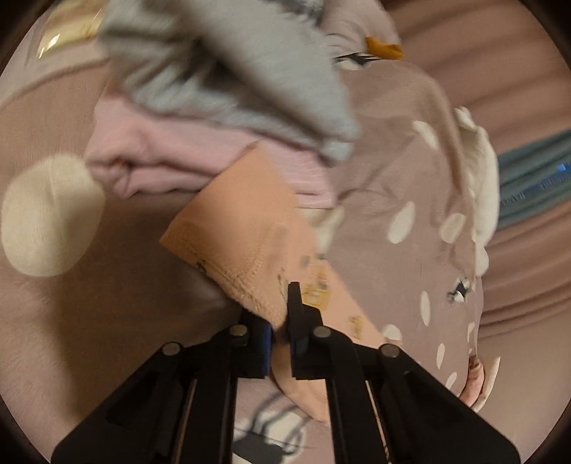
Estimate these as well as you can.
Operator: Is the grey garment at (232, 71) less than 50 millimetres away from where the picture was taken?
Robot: no
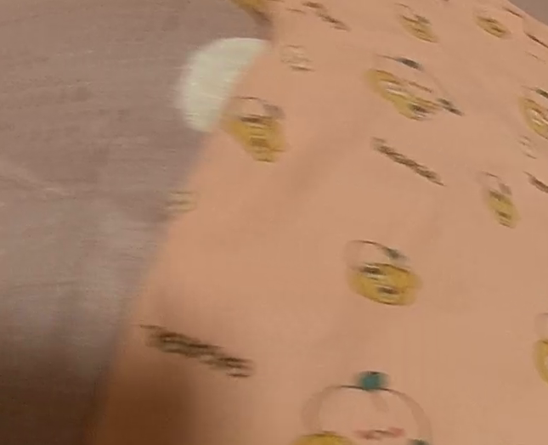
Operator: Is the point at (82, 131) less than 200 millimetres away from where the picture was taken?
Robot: yes
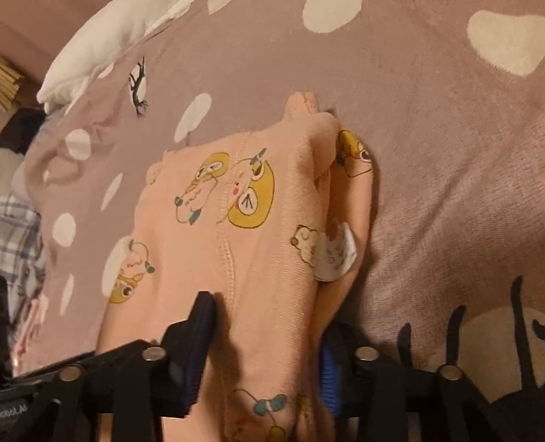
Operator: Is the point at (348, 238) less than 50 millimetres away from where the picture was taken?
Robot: no
